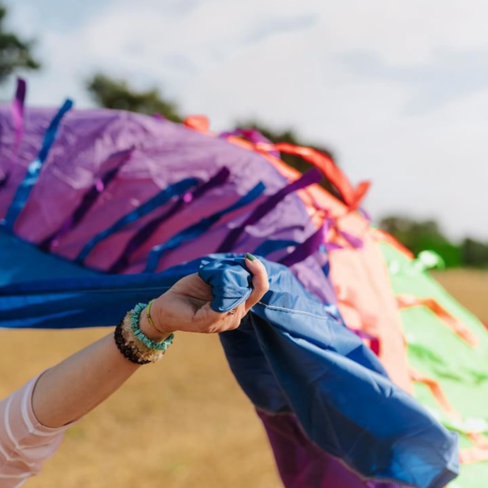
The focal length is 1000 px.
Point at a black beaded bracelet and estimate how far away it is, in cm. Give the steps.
Location: (126, 348)
Edge pixels: (115, 327), (138, 364)
Size in pixels = sqrt((138 - 115)^2 + (364 - 327)^2) = 44 px
Actual size: about 5.7 cm
Depth = focal length * actual size / size in pixels = 1000 * 5.7 / 44 = 129.5 cm
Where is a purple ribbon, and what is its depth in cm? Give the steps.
Location: (165, 217)
Edge pixels: (108, 270), (226, 167)
Size in pixels = sqrt((226 - 108)^2 + (270 - 167)^2) = 157 px
Actual size: about 25.1 cm
Depth = focal length * actual size / size in pixels = 1000 * 25.1 / 157 = 159.9 cm
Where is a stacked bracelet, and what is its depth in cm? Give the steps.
Location: (138, 339)
Edge pixels: (122, 319), (156, 360)
Size in pixels = sqrt((156 - 122)^2 + (360 - 319)^2) = 53 px
Actual size: about 7.0 cm
Depth = focal length * actual size / size in pixels = 1000 * 7.0 / 53 = 132.1 cm
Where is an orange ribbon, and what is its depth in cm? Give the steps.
Location: (440, 314)
Edge pixels: (400, 294), (477, 339)
Size in pixels = sqrt((477 - 400)^2 + (339 - 294)^2) = 89 px
Actual size: about 16.9 cm
Depth = focal length * actual size / size in pixels = 1000 * 16.9 / 89 = 189.9 cm
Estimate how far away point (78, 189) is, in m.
1.621
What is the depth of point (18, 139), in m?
1.677
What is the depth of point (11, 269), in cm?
153.2
